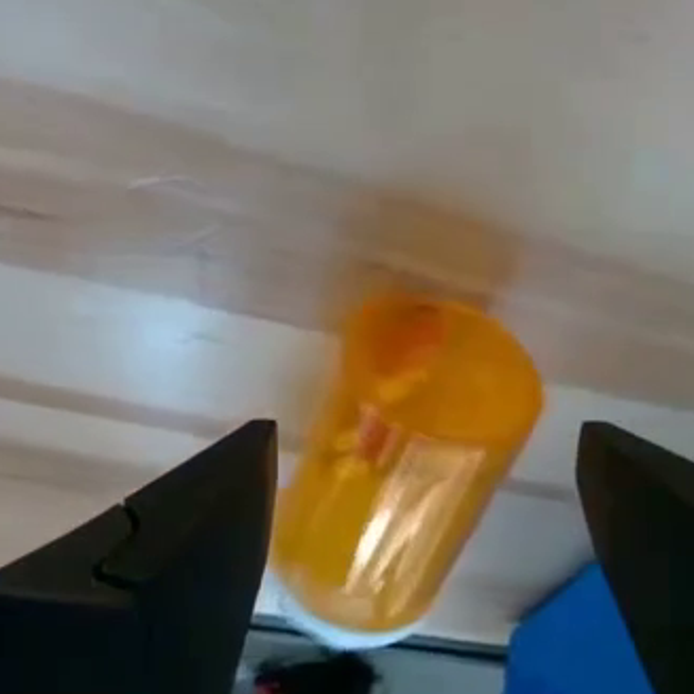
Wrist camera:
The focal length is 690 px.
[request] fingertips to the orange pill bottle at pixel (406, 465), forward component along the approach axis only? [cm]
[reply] 0.7
